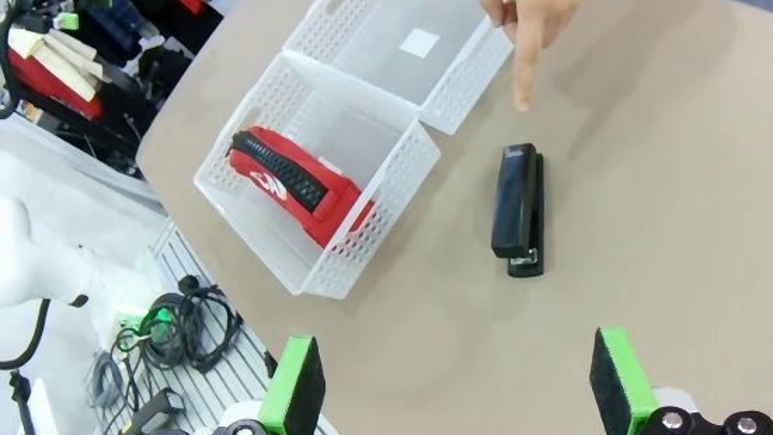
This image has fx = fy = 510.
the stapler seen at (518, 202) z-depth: 42.6 cm.
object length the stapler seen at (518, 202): 11.9 cm.
